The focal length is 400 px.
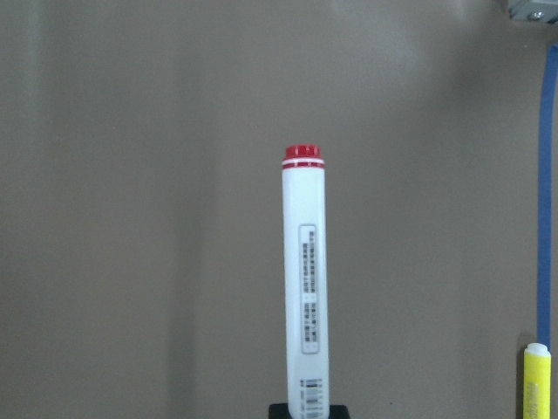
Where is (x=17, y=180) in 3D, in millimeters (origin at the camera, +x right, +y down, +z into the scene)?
(-173, -21, 268)

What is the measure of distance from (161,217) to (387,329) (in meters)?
0.171

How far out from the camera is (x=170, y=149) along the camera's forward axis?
274 mm

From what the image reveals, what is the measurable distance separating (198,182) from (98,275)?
90 mm

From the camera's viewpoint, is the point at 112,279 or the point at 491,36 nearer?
the point at 112,279

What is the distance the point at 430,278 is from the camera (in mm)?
280

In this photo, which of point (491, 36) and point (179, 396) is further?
point (491, 36)

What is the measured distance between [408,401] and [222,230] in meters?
0.171

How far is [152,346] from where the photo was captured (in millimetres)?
267

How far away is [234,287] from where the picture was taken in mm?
272

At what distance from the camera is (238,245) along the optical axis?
10.77 inches

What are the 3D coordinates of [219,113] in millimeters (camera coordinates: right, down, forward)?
(-41, -67, 277)

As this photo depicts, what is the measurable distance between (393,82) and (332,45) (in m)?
0.050

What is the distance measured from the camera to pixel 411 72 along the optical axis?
28.6 centimetres

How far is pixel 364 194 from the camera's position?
0.280 metres

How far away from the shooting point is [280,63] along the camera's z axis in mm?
281

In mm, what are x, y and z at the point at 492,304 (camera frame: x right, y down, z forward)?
(148, 65, 281)

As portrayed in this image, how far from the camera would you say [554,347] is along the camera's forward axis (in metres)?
0.282

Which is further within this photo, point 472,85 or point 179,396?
point 472,85

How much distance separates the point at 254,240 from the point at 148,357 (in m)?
0.103

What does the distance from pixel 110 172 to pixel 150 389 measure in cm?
14.6
